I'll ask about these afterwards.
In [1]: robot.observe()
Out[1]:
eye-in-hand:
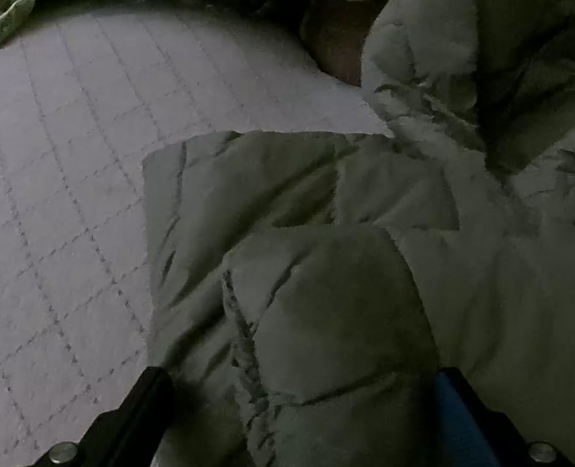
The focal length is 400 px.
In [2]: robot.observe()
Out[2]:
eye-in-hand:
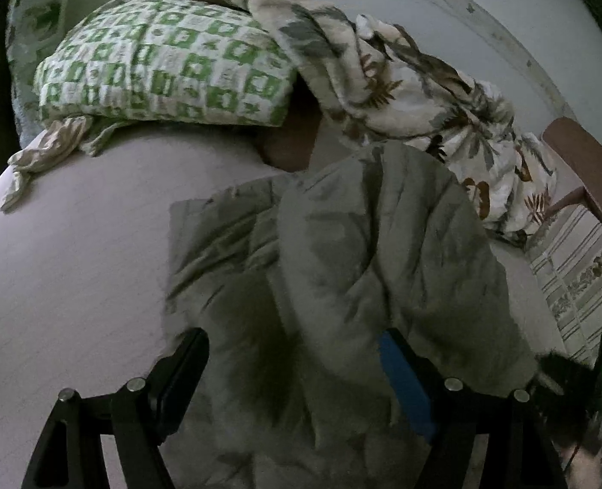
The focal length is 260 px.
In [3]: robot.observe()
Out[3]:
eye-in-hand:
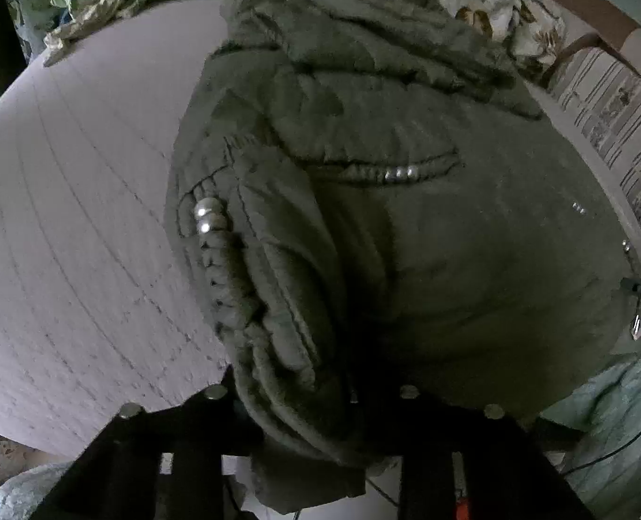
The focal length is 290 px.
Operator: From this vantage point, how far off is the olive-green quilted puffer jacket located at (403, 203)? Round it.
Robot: 16 cm
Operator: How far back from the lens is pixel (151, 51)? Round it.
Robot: 26 cm
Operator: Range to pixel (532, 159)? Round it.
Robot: 24 cm
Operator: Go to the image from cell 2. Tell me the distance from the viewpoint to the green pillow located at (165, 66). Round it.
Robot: 27 cm
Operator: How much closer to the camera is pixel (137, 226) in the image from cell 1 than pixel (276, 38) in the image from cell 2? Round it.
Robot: 10 cm
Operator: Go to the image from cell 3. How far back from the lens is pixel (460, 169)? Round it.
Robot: 19 cm
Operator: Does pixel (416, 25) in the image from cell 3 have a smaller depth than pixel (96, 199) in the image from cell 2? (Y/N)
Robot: Y
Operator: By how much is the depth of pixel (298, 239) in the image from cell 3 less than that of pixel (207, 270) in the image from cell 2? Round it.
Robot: 12 cm
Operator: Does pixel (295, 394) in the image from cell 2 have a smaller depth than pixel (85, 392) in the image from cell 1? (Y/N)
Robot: N
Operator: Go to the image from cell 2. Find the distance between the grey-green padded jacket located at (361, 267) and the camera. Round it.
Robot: 20 cm
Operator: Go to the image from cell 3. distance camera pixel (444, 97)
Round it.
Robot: 24 cm
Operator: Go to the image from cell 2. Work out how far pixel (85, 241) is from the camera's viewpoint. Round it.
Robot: 24 cm
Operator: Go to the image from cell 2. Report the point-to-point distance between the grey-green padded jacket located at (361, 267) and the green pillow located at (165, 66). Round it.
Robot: 37 cm
